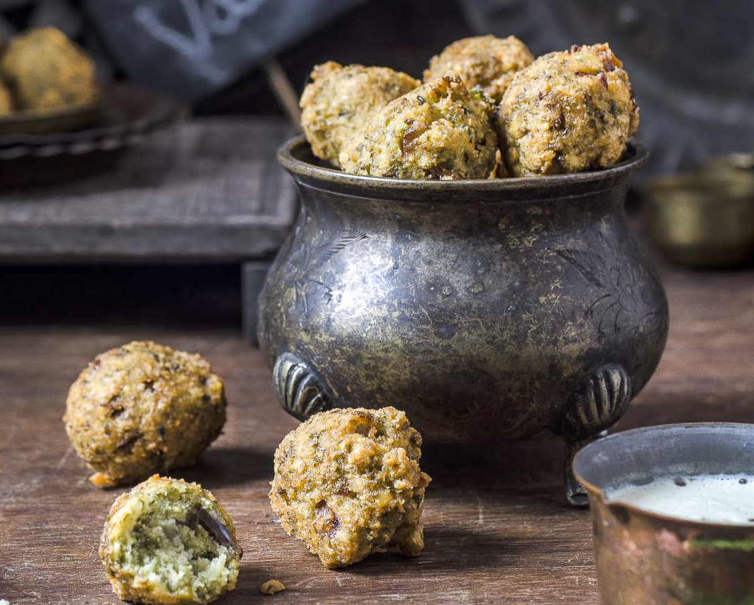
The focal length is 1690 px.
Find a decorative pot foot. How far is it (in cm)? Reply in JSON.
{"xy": [592, 416], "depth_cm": 42.0}
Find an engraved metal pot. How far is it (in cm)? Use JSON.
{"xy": [463, 303], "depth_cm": 41.1}
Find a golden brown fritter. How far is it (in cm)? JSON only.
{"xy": [142, 412], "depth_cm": 43.4}
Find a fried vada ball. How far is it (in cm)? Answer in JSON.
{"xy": [350, 484], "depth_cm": 39.3}
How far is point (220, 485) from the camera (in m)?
0.450
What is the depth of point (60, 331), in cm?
59.3
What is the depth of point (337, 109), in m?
0.437
